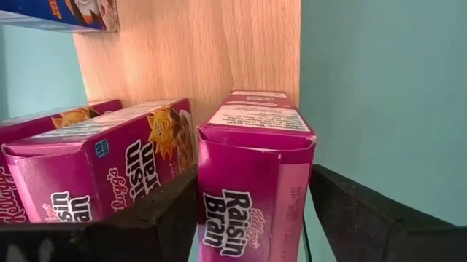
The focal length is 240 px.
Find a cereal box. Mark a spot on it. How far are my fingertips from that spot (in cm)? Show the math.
Where the fingertips would meet: pixel (257, 174), depth ~ 11.0 cm
Cereal box: pixel (252, 178), depth ~ 8.2 cm
Forward = object depth - fingertip depth = 8.2 - 11.0 = -2.8 cm
Right of the fingertips ~ -0.4 cm
Down from the fingertips ~ -0.3 cm
Straight-line distance = sqrt(forward**2 + right**2 + down**2) = sqrt((-2.8)**2 + (-0.4)**2 + (-0.3)**2) = 2.8 cm
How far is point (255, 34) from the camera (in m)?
0.183
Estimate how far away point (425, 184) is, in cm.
24.0
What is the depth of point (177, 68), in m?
0.200
